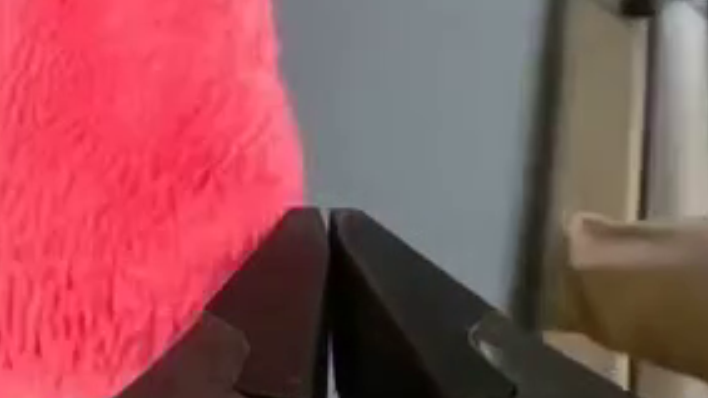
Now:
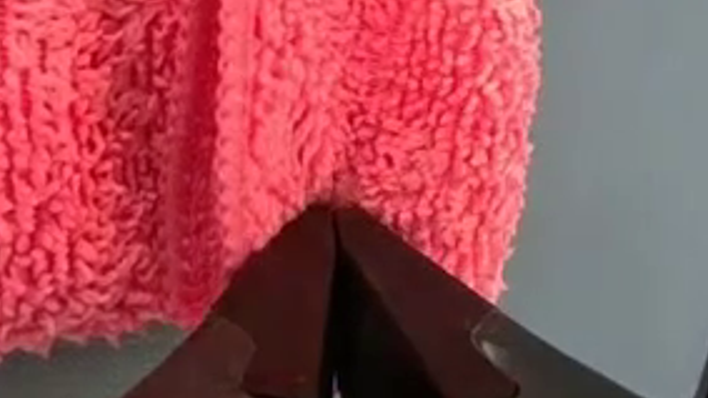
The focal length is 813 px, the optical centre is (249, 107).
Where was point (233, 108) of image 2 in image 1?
out of view
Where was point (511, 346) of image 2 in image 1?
on the gripper
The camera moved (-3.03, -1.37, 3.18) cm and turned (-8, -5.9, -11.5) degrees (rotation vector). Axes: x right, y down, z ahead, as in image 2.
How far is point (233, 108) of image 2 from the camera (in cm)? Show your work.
Match in image 1: out of view, so can't triangulate
Estimated depth ≈ 10.2 cm
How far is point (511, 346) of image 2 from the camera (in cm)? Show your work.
Match in image 1: it moves with the camera, so can't triangulate
Estimated depth ≈ 6.8 cm
